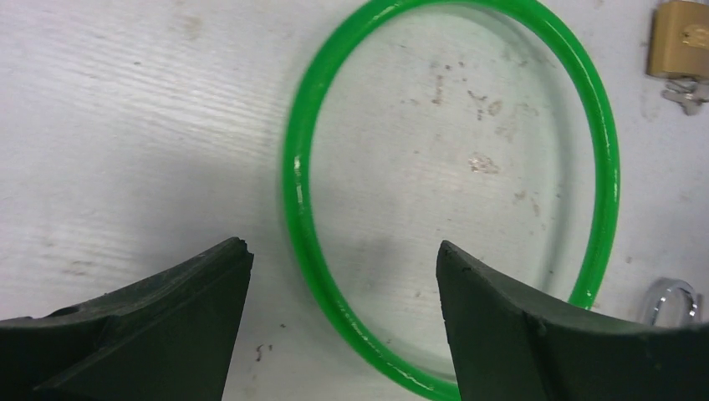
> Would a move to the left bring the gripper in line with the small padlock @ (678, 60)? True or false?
false
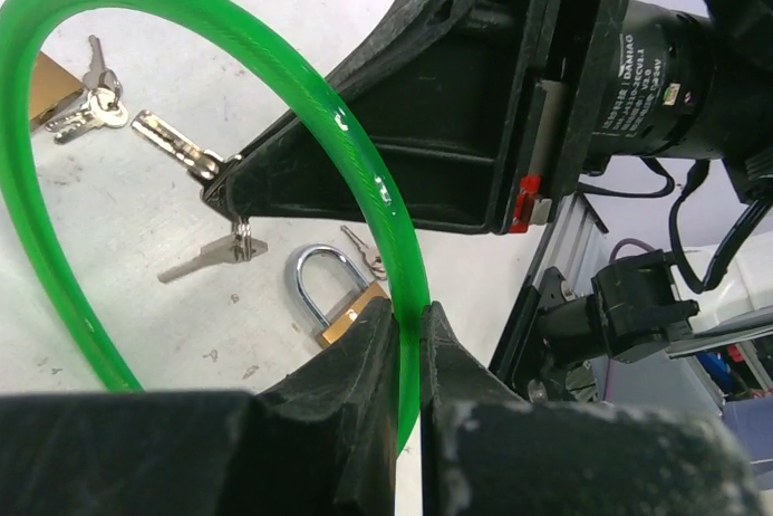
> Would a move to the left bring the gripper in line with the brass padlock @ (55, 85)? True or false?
true
